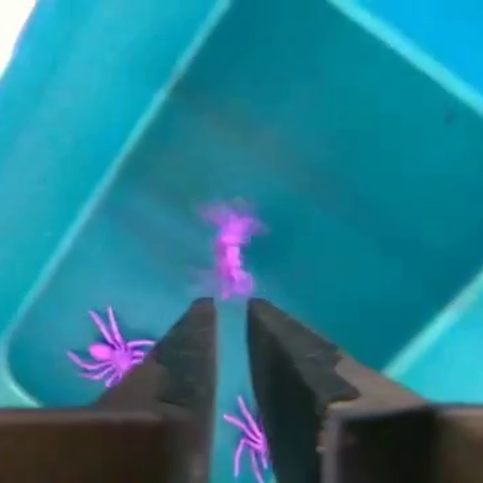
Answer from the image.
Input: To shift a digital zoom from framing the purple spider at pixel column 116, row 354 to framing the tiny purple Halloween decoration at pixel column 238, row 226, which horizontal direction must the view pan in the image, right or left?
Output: right
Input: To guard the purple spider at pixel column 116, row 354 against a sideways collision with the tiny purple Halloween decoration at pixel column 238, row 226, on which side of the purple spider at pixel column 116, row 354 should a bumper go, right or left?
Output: right
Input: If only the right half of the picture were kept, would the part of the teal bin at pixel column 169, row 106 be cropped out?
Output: yes
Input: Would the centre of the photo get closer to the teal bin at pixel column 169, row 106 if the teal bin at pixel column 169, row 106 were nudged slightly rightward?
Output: yes
